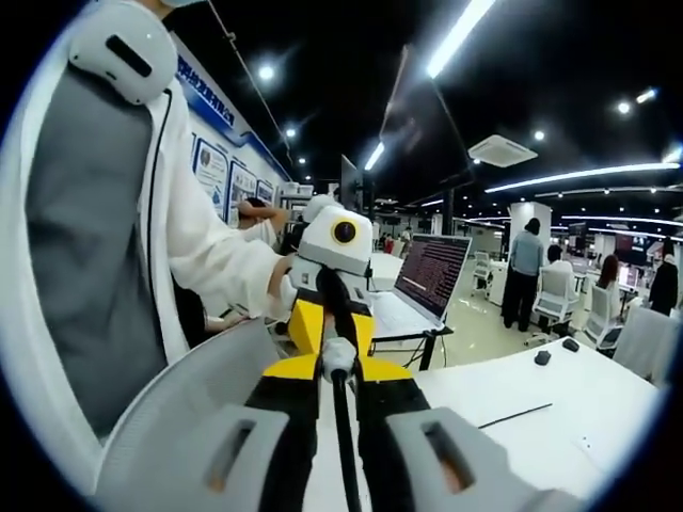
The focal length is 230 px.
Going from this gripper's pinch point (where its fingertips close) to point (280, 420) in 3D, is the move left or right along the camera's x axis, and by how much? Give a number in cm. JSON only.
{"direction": "left", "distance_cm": 2.4}

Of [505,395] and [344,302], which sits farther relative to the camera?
[505,395]

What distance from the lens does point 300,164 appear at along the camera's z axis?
459.1cm

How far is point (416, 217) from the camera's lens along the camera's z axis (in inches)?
188.88

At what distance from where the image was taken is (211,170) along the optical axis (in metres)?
1.88

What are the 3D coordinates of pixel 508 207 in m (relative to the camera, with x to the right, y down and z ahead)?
(4.660, -1.388, 4.922)

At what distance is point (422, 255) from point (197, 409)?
737 mm

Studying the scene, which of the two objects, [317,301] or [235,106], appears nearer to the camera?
[317,301]

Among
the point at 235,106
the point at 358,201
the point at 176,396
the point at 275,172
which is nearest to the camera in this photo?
the point at 176,396

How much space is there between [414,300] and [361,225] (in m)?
0.53

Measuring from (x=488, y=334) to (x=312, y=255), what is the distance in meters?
3.05

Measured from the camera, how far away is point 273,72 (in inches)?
68.89

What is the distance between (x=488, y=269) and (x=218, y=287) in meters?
4.62

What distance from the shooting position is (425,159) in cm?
55.3

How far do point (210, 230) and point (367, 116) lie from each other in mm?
3111

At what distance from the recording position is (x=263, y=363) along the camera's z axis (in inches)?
13.50

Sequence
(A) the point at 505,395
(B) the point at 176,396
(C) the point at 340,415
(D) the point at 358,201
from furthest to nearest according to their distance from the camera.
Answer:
(D) the point at 358,201, (A) the point at 505,395, (B) the point at 176,396, (C) the point at 340,415

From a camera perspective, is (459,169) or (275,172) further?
(275,172)

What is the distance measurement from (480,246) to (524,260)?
312.5 cm

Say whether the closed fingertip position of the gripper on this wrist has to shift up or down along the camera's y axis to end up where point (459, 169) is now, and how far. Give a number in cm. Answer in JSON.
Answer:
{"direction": "up", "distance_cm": 24.9}

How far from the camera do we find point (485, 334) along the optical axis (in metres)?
2.38

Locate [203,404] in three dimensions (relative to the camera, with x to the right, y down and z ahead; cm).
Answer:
(-16.6, 17.8, 18.9)

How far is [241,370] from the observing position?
28.7 centimetres

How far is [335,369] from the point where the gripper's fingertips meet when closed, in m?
0.01

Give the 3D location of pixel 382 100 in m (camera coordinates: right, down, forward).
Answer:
(0.506, -1.938, 2.272)

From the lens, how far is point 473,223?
5.16m

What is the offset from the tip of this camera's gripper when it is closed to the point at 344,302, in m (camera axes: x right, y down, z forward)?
(-0.002, -0.021, 0.075)
